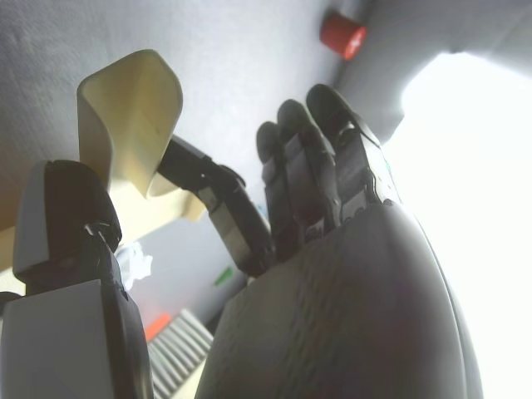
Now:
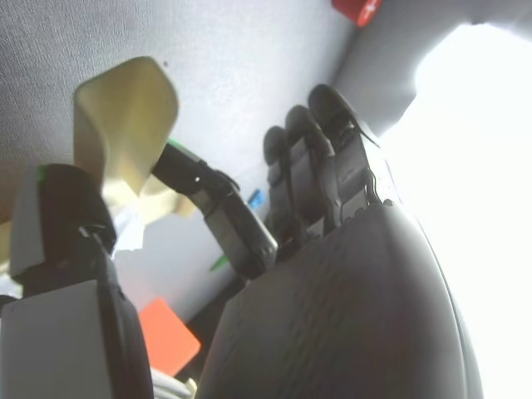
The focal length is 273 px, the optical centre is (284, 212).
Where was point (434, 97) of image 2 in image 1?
[420, 118]
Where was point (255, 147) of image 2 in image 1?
[254, 169]
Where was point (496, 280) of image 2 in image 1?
[493, 289]
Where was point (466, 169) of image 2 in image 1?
[456, 184]
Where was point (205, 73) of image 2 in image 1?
[206, 111]
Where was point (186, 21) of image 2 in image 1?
[188, 70]
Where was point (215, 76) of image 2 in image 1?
[215, 112]
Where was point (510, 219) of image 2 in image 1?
[501, 230]
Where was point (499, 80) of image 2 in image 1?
[479, 102]
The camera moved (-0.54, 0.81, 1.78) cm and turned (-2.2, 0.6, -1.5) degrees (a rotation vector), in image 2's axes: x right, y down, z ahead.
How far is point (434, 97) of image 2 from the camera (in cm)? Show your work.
Match in image 1: (420, 118)
Lens distortion: small
Corrected for the turn = (420, 118) rotated by (2.2, -0.6, 1.5) degrees = (421, 110)
Disparity in x = 421 − 434 = -13 px
Pixels from centre = 421 − 284 = 137 px
Depth = (focal length × move right − pixels from centre × move ahead) ÷ disparity = (273 × (-0.54) − 137 × 1.78) ÷ (-13) = (-147.42 − 243.86) ÷ (-13) = -391.28 ÷ (-13) = 30.1 cm
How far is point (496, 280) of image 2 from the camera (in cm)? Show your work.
Match in image 1: (493, 289)
Lens distortion: small
Corrected for the turn = (493, 289) rotated by (2.2, -0.6, 1.5) degrees = (484, 283)
Disparity in x = 484 − 496 = -12 px
Pixels from centre = 484 − 284 = 200 px
Depth = (focal length × move right − pixels from centre × move ahead) ÷ disparity = (273 × (-0.54) − 200 × 1.78) ÷ (-12) = (-147.42 − 356) ÷ (-12) = -503.42 ÷ (-12) = 42.0 cm
